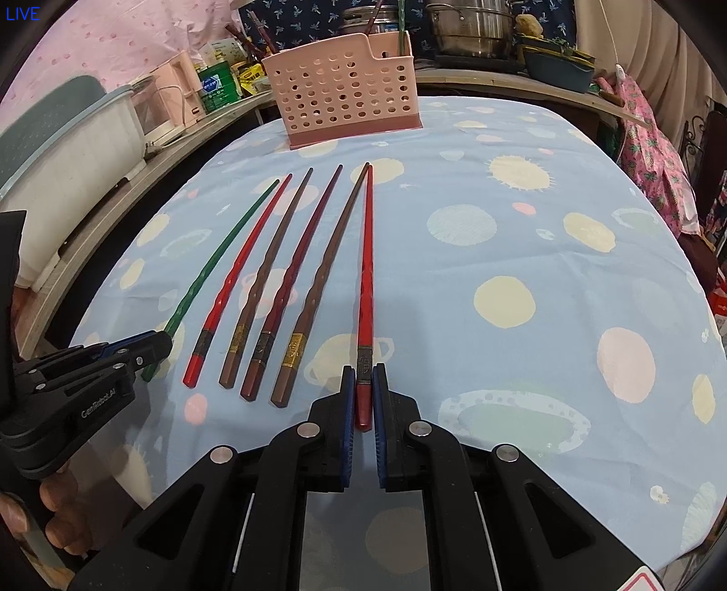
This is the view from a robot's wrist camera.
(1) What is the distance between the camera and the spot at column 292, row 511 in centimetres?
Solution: That's 4.5cm.
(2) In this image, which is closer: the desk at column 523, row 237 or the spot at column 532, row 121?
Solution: The desk at column 523, row 237 is closest.
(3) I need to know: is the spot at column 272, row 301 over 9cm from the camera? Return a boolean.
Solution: True
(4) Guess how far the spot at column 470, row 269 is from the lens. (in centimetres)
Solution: It's 15.8cm away.
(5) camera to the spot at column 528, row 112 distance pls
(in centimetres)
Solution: Maybe 34.5cm.
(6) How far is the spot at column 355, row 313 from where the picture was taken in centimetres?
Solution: Looks like 15.5cm.
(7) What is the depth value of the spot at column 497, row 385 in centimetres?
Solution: It's roughly 11.5cm from the lens.
